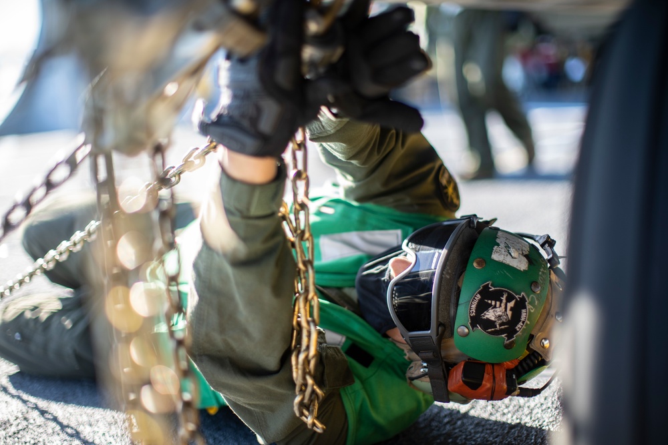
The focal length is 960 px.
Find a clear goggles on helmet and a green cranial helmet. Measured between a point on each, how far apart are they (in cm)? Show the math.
Clear goggles on helmet: at (431, 291), depth ~ 119.7 cm
Green cranial helmet: at (477, 306), depth ~ 118.9 cm
Offset across the image ~ 5.8 cm
Depth offset = 119.7 - 118.9 = 0.8 cm
Total distance = sqrt(offset across the image**2 + depth offset**2) = sqrt(5.8**2 + 0.8**2) = 5.9 cm
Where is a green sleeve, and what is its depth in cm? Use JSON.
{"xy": [386, 166], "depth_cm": 140.0}
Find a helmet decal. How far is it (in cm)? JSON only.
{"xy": [497, 311], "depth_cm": 118.7}
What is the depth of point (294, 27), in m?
0.92
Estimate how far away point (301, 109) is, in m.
0.96
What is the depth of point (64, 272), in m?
1.66
